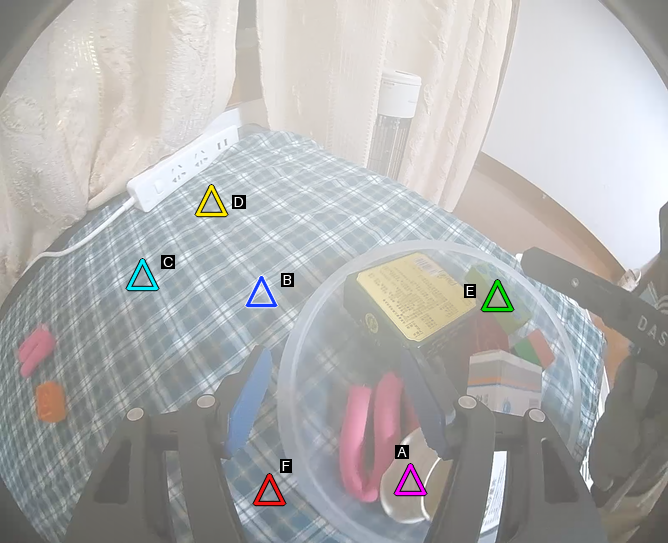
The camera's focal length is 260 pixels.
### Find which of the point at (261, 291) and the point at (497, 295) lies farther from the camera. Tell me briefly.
The point at (261, 291).

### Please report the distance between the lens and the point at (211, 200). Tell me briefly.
26.5 centimetres from the camera.

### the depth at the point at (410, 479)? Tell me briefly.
It's about 9.2 centimetres away.

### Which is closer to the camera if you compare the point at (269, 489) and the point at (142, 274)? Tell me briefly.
That would be the point at (269, 489).

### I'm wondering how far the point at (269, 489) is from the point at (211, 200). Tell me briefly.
Somewhere around 28.7 centimetres.

